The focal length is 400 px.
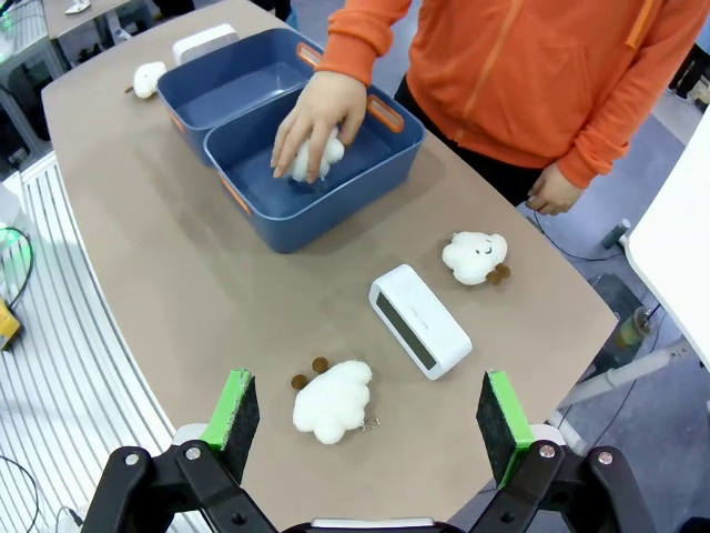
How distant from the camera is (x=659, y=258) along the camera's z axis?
624 mm

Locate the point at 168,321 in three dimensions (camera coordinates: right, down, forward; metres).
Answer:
(-0.248, 0.063, 0.493)

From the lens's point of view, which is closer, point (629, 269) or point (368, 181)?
point (368, 181)

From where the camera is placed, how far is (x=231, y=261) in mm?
539

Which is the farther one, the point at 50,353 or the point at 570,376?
the point at 50,353

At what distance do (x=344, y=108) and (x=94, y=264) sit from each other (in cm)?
42.9

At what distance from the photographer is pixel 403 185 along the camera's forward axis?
0.621 metres

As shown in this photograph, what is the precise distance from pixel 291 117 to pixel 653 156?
2.764 m

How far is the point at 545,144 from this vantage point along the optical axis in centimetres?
60.6

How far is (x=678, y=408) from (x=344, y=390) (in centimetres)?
186.9

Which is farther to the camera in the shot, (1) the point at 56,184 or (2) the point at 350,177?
(1) the point at 56,184

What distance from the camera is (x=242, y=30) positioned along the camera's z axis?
0.806 meters

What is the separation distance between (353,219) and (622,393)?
5.044ft

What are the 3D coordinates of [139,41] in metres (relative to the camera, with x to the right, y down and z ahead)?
(-0.543, -0.582, 0.789)

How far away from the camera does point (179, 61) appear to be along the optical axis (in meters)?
0.676

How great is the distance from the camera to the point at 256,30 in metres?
0.805

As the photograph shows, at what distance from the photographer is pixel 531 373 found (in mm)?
500

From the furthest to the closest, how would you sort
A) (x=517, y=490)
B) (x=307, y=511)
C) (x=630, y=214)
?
(x=630, y=214), (x=307, y=511), (x=517, y=490)

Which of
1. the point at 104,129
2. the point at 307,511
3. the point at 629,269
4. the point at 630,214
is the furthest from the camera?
the point at 630,214

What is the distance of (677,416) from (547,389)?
1.600 metres

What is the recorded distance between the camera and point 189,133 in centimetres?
54.0

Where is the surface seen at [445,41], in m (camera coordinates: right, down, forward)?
(0.148, -0.382, 0.576)

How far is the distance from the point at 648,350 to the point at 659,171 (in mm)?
1396
